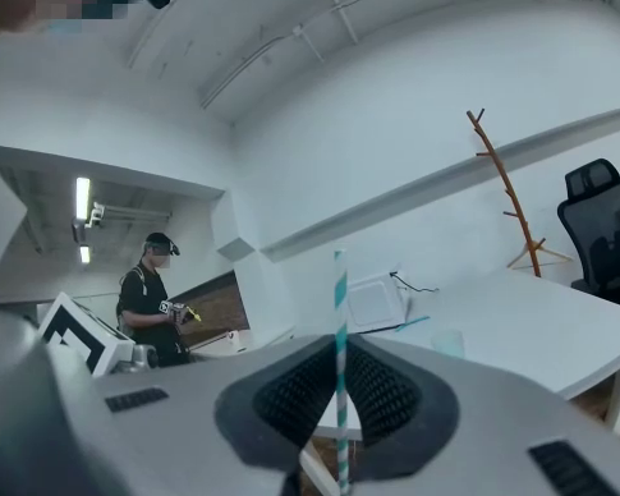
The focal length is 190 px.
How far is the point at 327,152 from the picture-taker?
1450mm

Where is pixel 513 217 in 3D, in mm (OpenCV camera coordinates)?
(1338, -191, 861)

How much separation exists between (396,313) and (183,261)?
10.639 feet

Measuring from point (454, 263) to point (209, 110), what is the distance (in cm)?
290.5

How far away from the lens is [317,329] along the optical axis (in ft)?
5.52

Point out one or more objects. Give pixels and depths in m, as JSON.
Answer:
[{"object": "teal-and-white striped straw", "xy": [339, 361], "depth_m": 0.101}, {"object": "cup", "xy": [448, 343], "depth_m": 0.353}]

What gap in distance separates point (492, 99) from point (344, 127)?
3.776 ft

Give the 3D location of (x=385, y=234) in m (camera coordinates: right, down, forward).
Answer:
(0.560, -0.099, 1.360)

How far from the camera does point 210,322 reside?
268.1cm

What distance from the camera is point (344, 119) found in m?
1.37

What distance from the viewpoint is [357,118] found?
131.0 centimetres

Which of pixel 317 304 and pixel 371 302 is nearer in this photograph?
pixel 371 302

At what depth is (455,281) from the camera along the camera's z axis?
1087 millimetres

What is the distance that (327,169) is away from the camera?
1.45 meters

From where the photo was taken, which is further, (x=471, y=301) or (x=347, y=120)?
(x=347, y=120)

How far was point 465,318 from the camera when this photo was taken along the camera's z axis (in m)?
0.56

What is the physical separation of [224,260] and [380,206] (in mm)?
1870

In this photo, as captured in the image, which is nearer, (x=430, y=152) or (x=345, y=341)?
(x=345, y=341)
